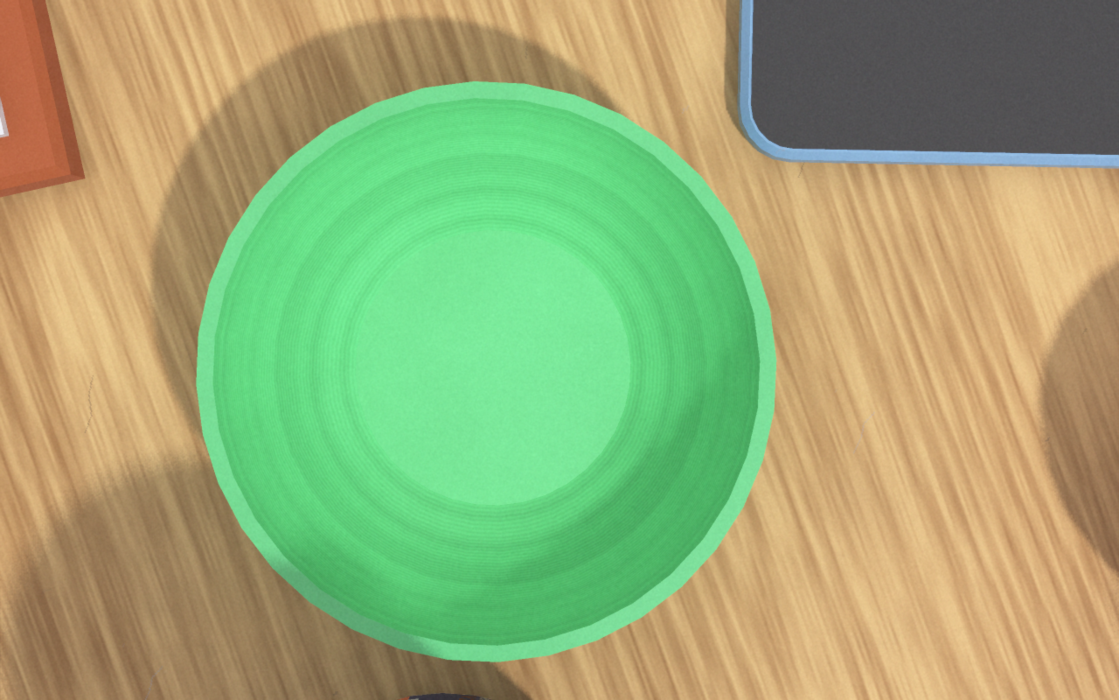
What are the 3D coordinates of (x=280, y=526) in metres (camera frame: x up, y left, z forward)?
(-0.032, 0.051, 0.311)

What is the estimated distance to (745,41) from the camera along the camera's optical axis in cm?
33.2

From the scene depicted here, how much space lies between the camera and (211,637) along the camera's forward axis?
0.341 metres

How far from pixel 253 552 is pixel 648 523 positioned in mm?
81

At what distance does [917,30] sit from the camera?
1.086 feet

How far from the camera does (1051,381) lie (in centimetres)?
34.0

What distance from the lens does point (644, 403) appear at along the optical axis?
0.334 metres

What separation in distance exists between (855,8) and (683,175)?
0.186 ft

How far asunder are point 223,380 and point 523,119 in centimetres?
7.3

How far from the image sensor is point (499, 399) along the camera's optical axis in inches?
13.25

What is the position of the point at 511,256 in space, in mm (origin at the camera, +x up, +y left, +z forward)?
(19, 9, 336)

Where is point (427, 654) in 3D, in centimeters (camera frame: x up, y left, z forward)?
(-5.5, 2.4, 30.6)

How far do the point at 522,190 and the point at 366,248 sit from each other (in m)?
0.033

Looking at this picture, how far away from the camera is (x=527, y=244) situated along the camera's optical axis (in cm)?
33.6

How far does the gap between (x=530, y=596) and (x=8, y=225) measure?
0.129 metres

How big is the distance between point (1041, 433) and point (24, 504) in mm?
206

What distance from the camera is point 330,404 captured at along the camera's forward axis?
0.333 m

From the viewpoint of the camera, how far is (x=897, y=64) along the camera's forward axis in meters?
0.331
